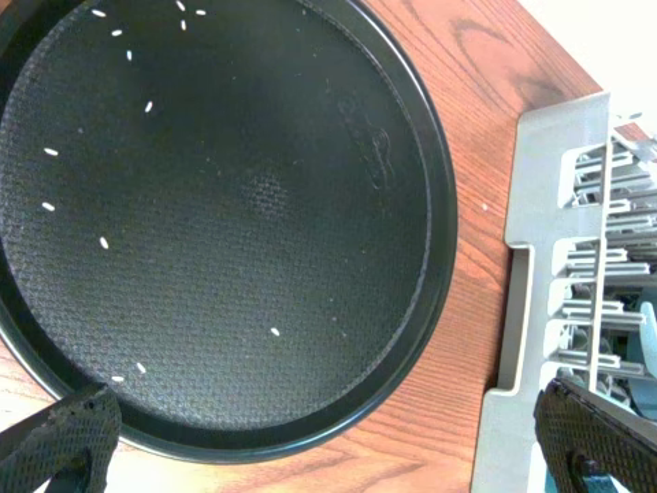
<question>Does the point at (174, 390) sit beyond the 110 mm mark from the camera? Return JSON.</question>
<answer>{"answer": true}</answer>
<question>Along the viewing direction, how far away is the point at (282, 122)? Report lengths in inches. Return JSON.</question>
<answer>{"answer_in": 13.2}</answer>
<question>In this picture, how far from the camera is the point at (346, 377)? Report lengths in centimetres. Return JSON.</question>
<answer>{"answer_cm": 35.3}</answer>
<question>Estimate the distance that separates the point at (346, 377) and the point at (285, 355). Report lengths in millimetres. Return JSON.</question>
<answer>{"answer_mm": 59}</answer>
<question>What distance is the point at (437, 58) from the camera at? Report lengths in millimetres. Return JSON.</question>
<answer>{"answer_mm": 443}</answer>
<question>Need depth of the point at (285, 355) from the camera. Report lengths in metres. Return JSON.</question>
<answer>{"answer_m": 0.325}</answer>
